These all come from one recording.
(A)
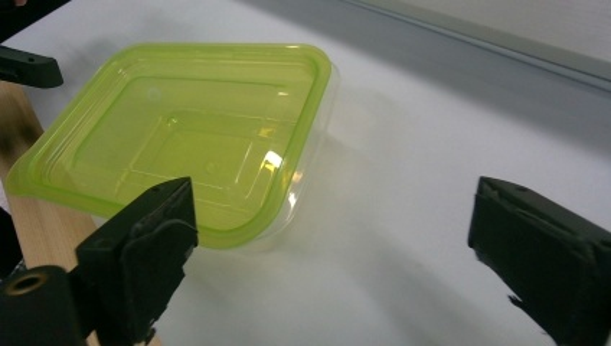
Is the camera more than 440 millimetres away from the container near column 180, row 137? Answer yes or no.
No

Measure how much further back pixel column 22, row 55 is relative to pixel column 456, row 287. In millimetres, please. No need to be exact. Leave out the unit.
60

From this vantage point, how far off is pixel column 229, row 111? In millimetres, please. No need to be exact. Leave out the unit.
212

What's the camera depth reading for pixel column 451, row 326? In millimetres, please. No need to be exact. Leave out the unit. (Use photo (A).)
128

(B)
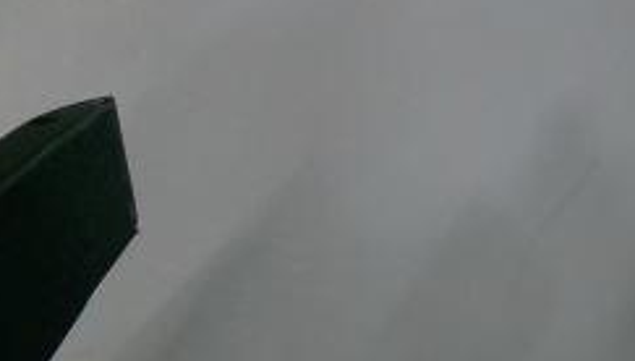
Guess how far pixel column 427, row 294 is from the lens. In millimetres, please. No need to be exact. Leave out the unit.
119

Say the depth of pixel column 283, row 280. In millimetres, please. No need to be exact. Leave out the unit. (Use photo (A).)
153

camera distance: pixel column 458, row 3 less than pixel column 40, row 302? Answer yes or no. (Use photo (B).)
No

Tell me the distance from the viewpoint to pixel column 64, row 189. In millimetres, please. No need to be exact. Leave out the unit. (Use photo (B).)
78

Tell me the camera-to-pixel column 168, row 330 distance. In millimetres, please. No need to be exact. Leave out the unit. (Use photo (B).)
122

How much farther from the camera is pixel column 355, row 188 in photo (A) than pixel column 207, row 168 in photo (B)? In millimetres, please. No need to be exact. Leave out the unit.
34

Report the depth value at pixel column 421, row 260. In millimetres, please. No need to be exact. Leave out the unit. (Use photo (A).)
144

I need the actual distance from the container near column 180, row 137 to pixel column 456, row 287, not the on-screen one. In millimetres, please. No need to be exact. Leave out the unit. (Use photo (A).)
183

